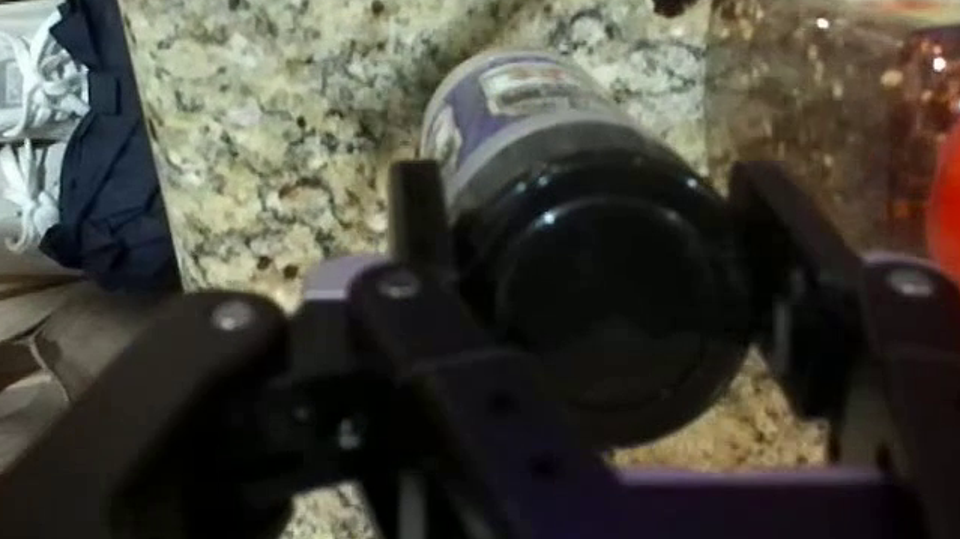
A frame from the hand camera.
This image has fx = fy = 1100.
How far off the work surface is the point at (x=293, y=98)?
0 millimeters
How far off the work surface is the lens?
292 millimeters
